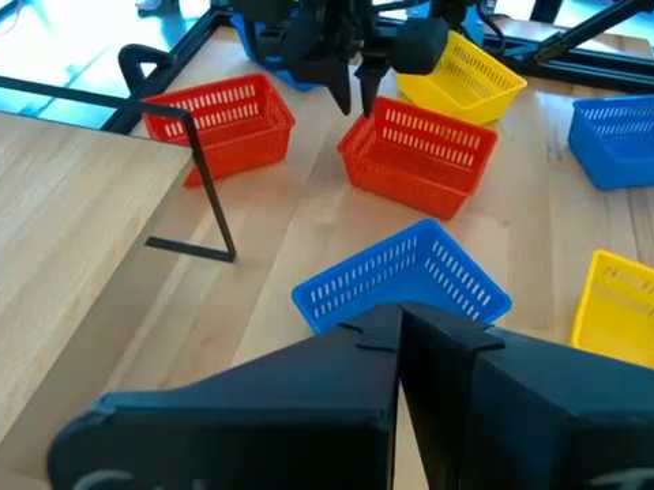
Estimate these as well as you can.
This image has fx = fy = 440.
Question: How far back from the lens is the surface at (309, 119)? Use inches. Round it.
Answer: The camera is 24 inches from the surface at (309, 119).

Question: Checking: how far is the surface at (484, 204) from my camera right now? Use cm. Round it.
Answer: Around 51 centimeters.

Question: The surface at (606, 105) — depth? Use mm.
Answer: The camera is 545 millimeters from the surface at (606, 105).

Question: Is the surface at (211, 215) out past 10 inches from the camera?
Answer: Yes

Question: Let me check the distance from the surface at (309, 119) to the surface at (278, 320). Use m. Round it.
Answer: Best guess: 0.30 meters.

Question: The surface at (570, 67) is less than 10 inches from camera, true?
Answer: No

